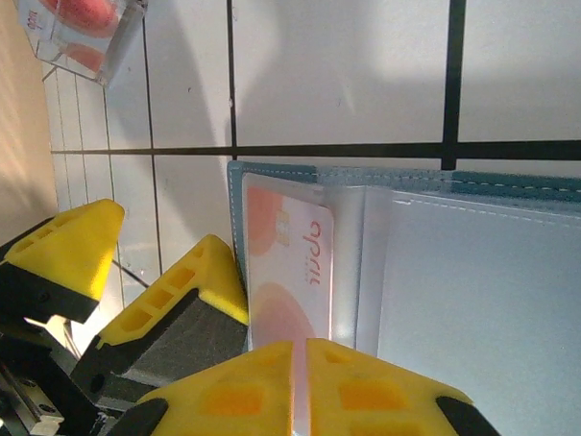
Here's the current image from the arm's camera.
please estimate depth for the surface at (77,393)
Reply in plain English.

From where the picture was taken, the surface at (77,393) is about 15.7 cm away.

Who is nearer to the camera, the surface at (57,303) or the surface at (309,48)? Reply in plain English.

The surface at (57,303) and the surface at (309,48) differ in depth, and the closer of them is the surface at (309,48).

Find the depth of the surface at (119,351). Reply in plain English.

The scene depth at the surface at (119,351) is 13.1 cm.

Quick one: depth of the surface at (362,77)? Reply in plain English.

The surface at (362,77) appears at a camera distance of 11.0 cm.

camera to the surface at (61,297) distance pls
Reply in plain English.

The range from the camera to the surface at (61,297) is 21.8 cm.

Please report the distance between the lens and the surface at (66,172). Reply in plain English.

Along the camera's viewing axis, the surface at (66,172) is 47.6 cm out.

